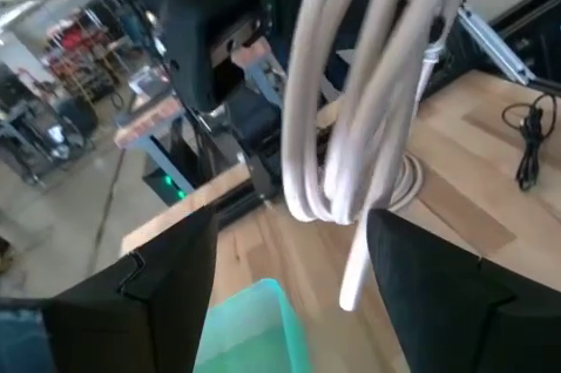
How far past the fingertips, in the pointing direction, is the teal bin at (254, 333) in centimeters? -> 27.7 centimetres.
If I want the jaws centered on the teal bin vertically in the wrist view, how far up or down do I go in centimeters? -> 30.5 centimetres down.
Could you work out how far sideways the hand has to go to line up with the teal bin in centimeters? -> 2.3 centimetres to the left.
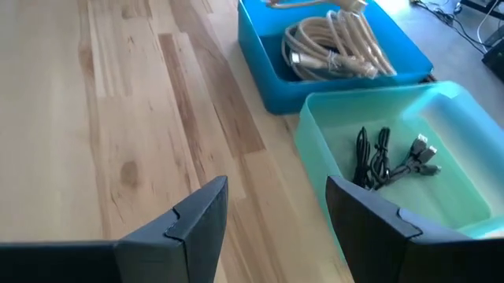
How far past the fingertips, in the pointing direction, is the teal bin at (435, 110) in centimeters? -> 27.9 centimetres.
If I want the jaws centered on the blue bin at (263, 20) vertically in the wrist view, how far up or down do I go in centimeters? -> 9.5 centimetres up.
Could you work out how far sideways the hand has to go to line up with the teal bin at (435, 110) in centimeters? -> 25.9 centimetres to the right.
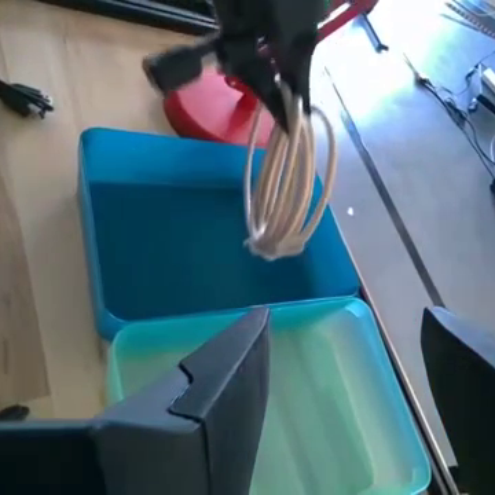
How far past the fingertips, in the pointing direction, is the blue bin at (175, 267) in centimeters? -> 31.0 centimetres.
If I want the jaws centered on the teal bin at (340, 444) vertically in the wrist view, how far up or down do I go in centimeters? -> 27.9 centimetres down.
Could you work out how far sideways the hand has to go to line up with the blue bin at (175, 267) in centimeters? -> 14.5 centimetres to the left.
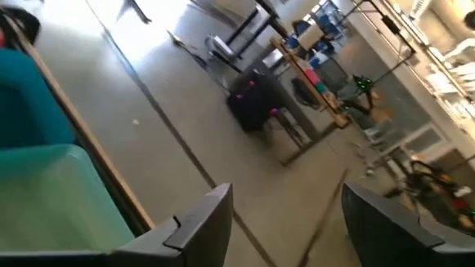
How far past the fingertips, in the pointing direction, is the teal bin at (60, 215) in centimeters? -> 22.3 centimetres.
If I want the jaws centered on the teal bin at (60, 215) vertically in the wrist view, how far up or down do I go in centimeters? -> 16.9 centimetres down.
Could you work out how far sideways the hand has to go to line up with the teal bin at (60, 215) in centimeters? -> 30.8 centimetres to the left.
